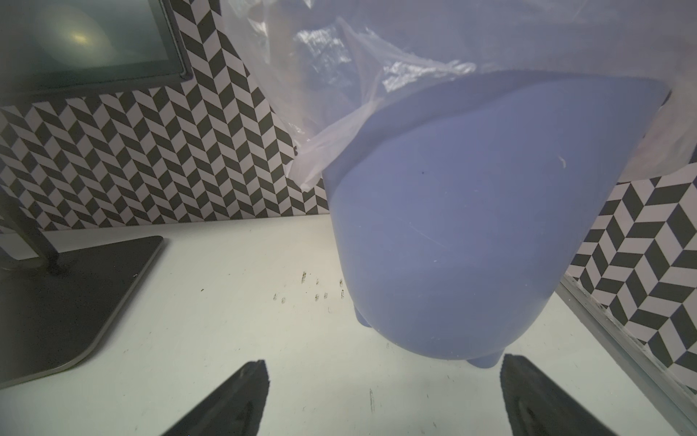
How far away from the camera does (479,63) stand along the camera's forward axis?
0.245 feet

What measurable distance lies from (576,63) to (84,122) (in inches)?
23.18

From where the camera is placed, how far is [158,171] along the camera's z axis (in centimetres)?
42.2

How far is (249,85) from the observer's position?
376 mm

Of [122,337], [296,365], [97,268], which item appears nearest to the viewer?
[296,365]

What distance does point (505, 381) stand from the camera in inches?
3.43

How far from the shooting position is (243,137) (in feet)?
1.347

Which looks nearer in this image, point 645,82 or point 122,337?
point 645,82

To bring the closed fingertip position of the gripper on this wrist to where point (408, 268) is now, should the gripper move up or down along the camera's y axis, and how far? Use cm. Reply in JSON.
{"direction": "up", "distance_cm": 2.8}

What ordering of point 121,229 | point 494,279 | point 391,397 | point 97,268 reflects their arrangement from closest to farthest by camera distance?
point 494,279, point 391,397, point 97,268, point 121,229

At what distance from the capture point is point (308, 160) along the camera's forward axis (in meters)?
0.132

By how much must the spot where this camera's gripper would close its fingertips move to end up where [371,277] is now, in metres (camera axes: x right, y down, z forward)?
(0.001, -0.019, 0.068)

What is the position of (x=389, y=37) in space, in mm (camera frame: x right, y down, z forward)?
(8, -56, 78)

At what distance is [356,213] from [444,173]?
0.053 meters

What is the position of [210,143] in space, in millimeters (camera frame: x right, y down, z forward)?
(-257, -131, 410)

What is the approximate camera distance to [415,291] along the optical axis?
15.0 cm

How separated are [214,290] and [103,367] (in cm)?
10.6

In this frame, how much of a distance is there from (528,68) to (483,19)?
0.023 metres

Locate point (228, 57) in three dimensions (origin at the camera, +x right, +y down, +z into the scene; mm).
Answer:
(-198, -231, 357)

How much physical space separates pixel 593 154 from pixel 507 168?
3.7 cm

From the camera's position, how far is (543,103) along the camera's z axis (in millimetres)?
87

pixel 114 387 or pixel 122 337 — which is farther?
pixel 122 337

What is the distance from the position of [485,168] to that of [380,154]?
0.044 meters

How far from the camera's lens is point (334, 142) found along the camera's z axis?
0.114 m

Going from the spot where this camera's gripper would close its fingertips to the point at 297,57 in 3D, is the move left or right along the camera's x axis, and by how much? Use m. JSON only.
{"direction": "left", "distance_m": 0.031}

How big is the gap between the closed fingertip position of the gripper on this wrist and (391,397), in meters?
0.131

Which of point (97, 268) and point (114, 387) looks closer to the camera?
point (114, 387)
